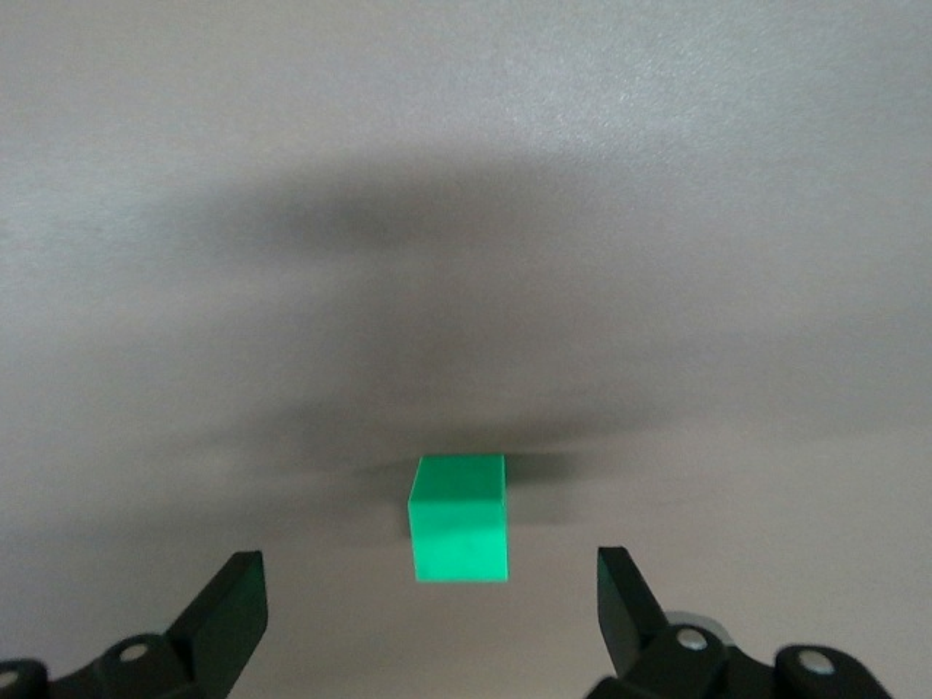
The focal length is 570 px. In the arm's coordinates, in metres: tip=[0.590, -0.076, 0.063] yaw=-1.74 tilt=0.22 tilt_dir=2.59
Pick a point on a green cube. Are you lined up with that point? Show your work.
Green cube: pixel (459, 520)
Where the gripper would land: (456, 436)
Error right in the picture: about 0.003 m
Error up in the picture: about -0.018 m
Picture right, in the arm's axes = (cos(yaw), sin(yaw)) = (cos(-1.74), sin(-1.74)) = (-0.168, -0.986)
Picture up, in the arm's axes = (-sin(yaw), cos(yaw)) = (0.986, -0.168)
Move = error right * picture right + error up * picture up = 0.003 * (-0.168, -0.986) + (-0.018) * (0.986, -0.168) = (-0.018, 0.000) m
Goal = tip + move = (0.590, -0.076) + (-0.018, 0.000) = (0.572, -0.076) m
Distance to move = sqrt((-0.018)^2 + 0.000^2) = 0.018 m
Lined up (within 0.02 m)? 0.018 < 0.02, so yes
